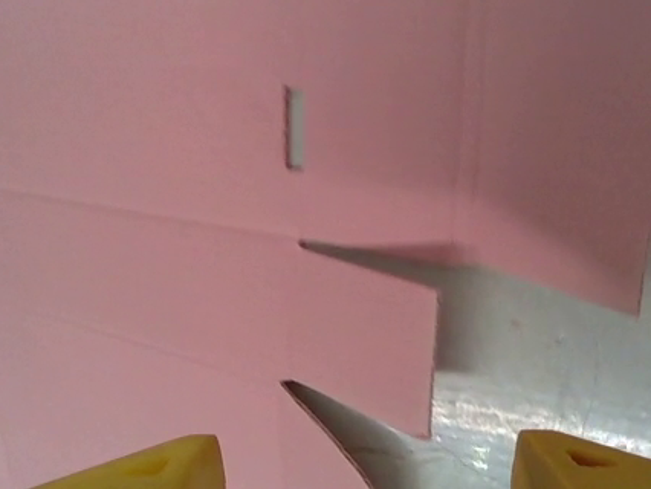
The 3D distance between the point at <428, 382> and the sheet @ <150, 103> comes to 10.8 centimetres.
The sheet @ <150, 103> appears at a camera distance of 17.2 centimetres.
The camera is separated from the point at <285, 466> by 17.8 centimetres.
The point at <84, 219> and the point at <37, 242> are 2.8 centimetres apart.
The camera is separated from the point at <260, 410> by 17.8 centimetres.
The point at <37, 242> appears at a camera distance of 21.3 centimetres.
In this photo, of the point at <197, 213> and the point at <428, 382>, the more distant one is the point at <197, 213>.
